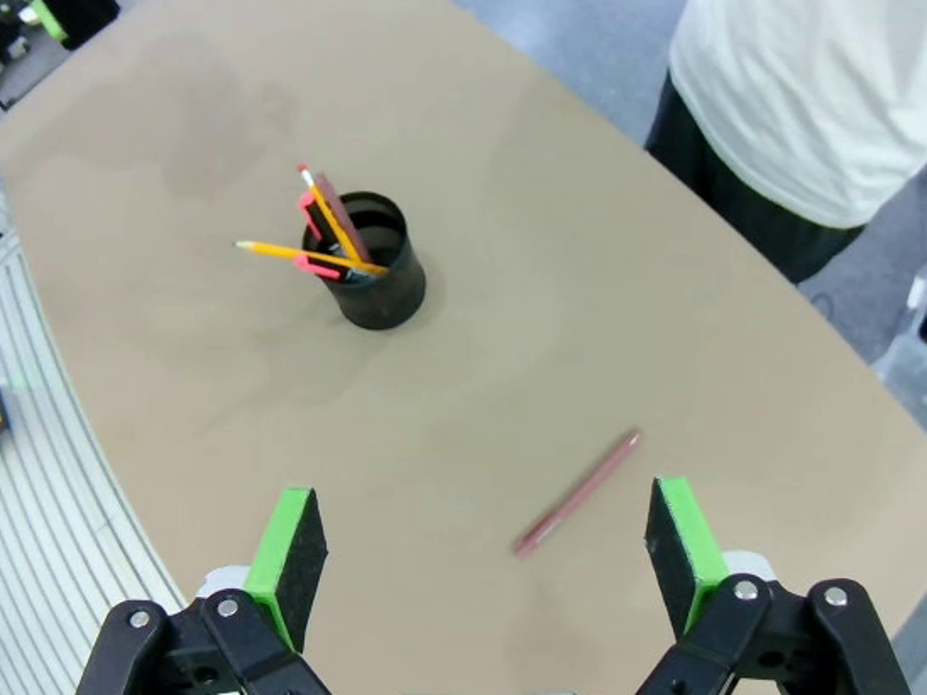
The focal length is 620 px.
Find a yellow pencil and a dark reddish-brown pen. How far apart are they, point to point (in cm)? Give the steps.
Yellow pencil: pixel (371, 268), depth ≈ 49.1 cm
Dark reddish-brown pen: pixel (526, 545), depth ≈ 45.7 cm
Offset in the image plane ≈ 25.0 cm
Depth offset = 49.1 − 45.7 = 3.4 cm
Straight-line distance = √(offset in the image plane² + depth offset²) = √(25.0² + 3.4²) = 25.2 cm
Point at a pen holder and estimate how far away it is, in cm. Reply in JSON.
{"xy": [376, 301], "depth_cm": 48.3}
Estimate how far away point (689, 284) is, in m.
0.528
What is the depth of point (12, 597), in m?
0.591
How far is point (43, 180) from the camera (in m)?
0.640
